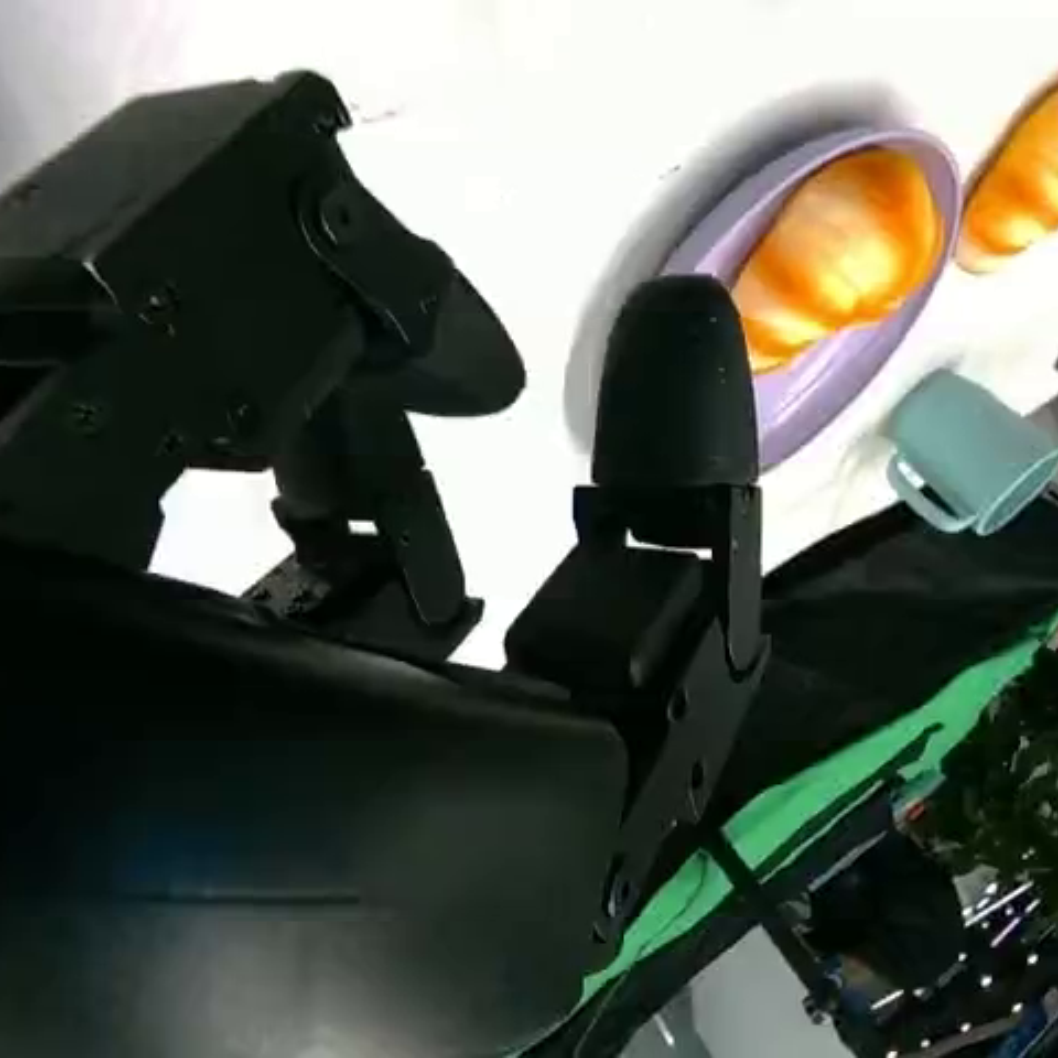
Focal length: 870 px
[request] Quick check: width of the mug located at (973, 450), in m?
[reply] About 0.112m
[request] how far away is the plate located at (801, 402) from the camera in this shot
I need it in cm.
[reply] About 45.9cm
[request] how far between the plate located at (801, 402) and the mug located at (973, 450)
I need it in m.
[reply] About 0.161m
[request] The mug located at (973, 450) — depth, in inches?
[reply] About 21.8in
